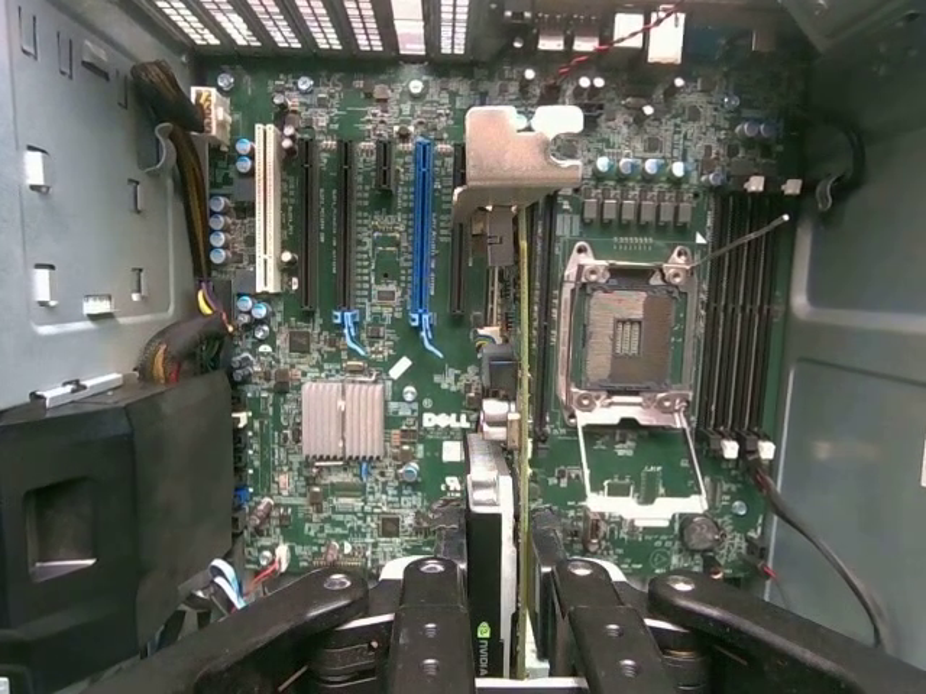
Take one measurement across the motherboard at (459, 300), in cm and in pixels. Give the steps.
True span ≈ 30.5 cm
Endpoints: (236, 298), (783, 305)
Span in pixels = √((783 − 236)² + (305 − 298)²) = 547 px
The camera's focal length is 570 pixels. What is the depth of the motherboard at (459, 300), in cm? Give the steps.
Distance = focal length × true span ÷ span in pixels = 570 × 30.5 ÷ 547 = 31.8 cm
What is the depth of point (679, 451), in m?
0.331
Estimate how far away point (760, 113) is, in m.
0.308
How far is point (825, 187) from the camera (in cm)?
29.3
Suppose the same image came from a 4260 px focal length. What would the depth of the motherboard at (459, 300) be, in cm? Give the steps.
Distance = focal length × true span ÷ span in pixels = 4260 × 30.5 ÷ 547 = 237.5 cm
